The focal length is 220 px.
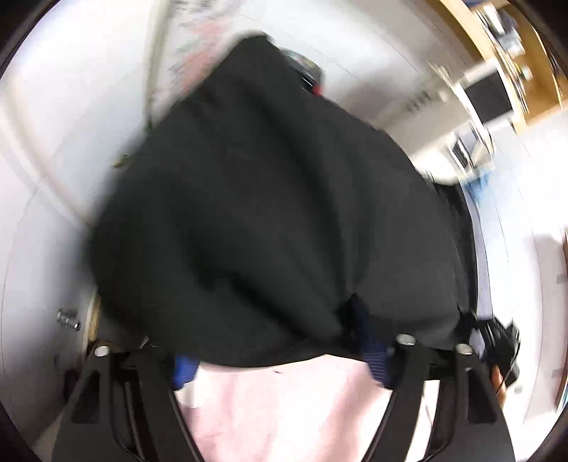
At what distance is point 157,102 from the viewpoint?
1.416ft

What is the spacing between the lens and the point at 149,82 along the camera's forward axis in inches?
13.08

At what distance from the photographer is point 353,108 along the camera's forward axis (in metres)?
1.027

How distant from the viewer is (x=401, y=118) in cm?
74.2

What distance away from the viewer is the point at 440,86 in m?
0.535

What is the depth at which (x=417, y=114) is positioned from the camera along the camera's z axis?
671 millimetres

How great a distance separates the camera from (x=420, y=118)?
0.659m
